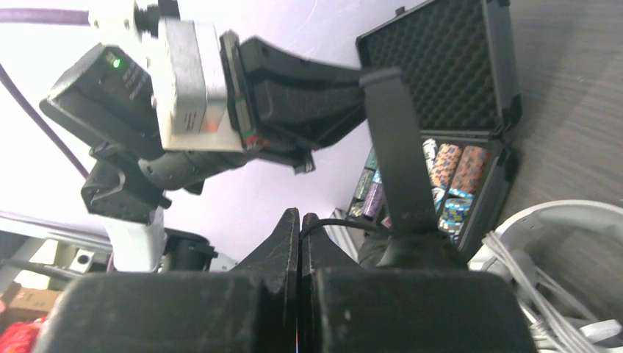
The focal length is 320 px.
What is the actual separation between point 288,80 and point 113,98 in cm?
10.9

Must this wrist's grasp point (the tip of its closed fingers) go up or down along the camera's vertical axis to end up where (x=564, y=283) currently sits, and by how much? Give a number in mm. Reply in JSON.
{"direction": "down", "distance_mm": 102}

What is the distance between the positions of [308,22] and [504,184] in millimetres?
484

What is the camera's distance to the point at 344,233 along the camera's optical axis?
83.0 centimetres

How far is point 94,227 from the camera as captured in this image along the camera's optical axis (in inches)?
31.93

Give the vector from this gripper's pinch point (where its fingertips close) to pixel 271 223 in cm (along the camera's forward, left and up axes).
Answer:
(74.3, 9.8, -10.2)

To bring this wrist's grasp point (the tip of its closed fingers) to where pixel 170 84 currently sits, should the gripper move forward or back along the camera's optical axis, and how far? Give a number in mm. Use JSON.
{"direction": "back", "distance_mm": 19}

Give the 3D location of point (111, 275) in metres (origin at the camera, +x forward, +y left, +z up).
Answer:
(0.034, 0.021, -0.010)

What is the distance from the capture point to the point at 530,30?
0.516 meters

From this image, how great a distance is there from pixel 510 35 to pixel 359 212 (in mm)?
414

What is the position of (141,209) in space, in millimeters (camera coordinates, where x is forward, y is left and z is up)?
(280, 147, -26)

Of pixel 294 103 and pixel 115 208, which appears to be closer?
pixel 294 103

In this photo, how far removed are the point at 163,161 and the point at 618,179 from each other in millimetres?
470

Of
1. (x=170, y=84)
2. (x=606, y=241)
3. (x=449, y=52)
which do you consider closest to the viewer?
(x=170, y=84)

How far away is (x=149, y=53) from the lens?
13.4cm

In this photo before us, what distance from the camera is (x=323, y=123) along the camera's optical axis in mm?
231

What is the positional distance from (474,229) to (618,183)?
0.161m

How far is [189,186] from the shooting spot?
0.274 metres

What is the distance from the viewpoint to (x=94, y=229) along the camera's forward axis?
0.814m

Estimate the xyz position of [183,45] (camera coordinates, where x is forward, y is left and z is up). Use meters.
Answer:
(0.133, 0.052, 0.057)

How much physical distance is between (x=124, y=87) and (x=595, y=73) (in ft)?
1.765

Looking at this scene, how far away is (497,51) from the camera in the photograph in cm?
40.8

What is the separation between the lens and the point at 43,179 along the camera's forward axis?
731 mm

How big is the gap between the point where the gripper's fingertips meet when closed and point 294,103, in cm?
8.0

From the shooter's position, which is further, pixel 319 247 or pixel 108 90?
pixel 108 90

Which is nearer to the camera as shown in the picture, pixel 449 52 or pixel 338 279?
pixel 338 279

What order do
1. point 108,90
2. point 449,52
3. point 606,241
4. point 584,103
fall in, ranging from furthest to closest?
point 449,52 > point 584,103 > point 606,241 > point 108,90
